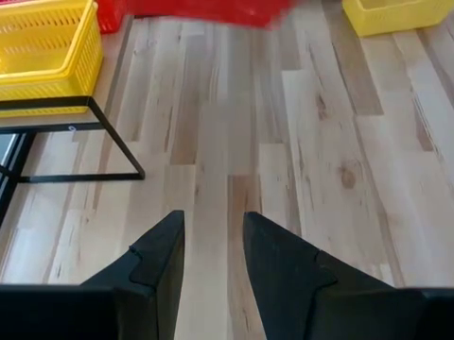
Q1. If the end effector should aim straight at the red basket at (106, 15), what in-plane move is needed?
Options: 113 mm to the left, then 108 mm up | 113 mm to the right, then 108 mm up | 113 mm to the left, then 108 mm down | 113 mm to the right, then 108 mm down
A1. 113 mm to the left, then 108 mm up

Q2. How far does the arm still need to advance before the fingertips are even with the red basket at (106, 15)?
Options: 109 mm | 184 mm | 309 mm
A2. 309 mm

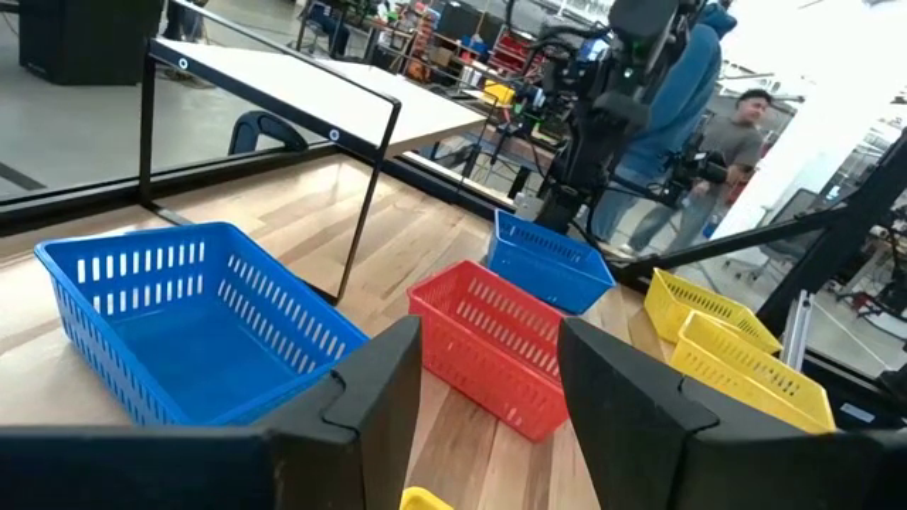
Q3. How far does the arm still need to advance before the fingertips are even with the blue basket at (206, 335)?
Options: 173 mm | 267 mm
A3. 173 mm

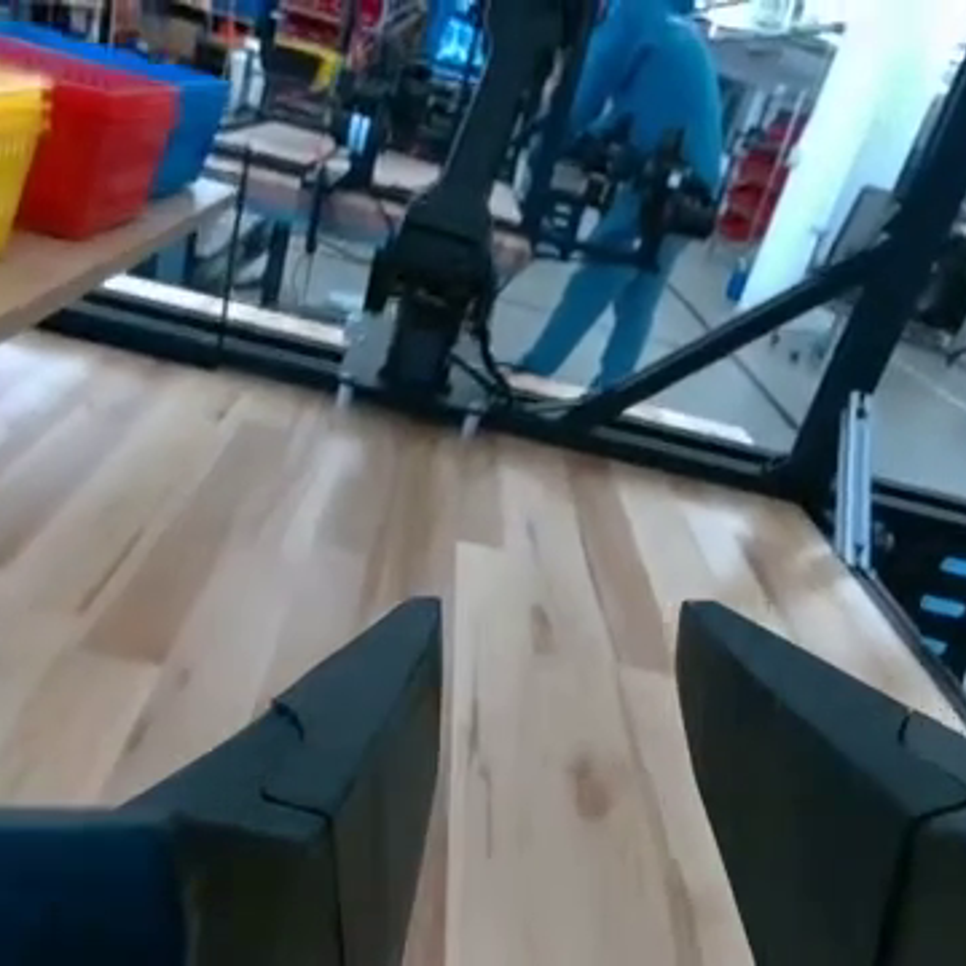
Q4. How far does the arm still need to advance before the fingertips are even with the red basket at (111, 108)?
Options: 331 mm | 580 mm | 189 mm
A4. 331 mm

